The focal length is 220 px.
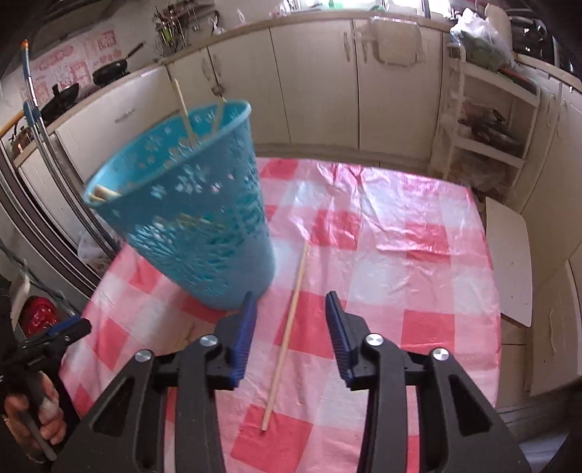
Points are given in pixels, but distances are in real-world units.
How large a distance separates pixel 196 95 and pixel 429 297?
1431 mm

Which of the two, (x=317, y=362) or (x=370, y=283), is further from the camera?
(x=370, y=283)

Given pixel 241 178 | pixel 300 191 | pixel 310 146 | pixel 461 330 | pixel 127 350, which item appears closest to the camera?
pixel 241 178

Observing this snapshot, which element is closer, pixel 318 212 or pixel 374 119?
pixel 318 212

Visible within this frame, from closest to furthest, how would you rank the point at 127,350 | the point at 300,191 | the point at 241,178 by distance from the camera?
the point at 241,178 < the point at 127,350 < the point at 300,191

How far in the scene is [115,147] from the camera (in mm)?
802

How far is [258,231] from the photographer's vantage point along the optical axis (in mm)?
166

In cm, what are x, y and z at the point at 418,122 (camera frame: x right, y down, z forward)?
(56.4, -53.6, 76.5)

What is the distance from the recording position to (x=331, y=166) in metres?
0.331

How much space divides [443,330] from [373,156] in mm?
1043

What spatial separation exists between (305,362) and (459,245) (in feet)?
0.686

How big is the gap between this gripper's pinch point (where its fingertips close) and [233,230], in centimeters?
5.9

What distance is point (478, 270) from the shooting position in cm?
17.9

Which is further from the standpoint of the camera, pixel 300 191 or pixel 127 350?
pixel 300 191

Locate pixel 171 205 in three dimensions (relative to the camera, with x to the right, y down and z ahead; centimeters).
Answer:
(-5.8, -1.9, 9.7)

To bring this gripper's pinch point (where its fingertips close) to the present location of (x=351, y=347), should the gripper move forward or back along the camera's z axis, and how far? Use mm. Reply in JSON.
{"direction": "back", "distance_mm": 54}

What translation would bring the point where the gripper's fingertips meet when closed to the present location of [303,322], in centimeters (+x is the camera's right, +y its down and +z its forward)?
(1.0, 3.3, 6.0)

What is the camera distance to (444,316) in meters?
0.162

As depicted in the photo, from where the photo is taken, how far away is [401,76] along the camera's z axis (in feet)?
2.088

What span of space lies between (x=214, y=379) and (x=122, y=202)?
87 millimetres

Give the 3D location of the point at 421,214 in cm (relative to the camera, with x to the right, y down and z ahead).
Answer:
(16.2, -3.6, 24.4)

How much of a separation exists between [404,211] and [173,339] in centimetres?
30.1

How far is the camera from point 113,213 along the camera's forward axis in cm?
8.8

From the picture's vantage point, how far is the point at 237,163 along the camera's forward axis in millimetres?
114

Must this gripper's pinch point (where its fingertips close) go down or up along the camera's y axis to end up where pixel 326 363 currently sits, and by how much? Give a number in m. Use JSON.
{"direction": "down", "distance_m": 0.061}

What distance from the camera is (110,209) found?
8.6cm

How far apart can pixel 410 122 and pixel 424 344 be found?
0.980 metres
